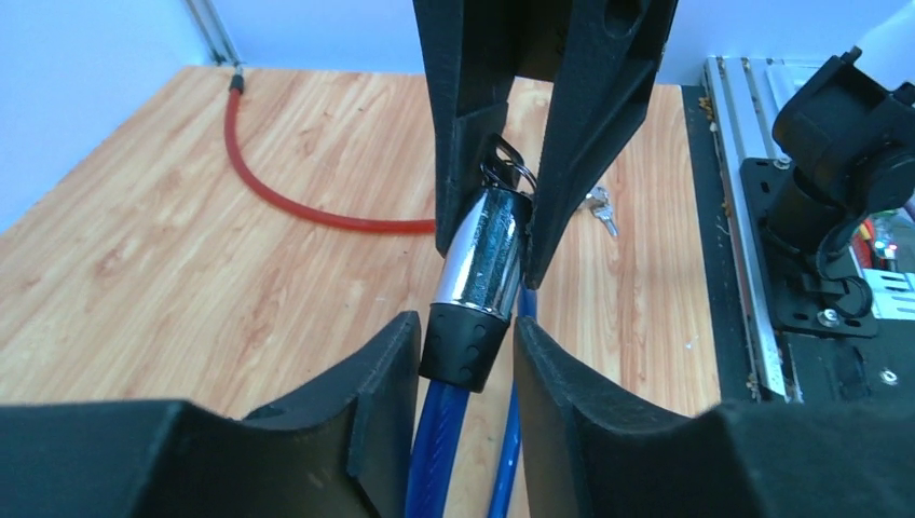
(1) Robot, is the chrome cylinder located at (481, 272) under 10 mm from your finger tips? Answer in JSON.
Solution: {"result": false}
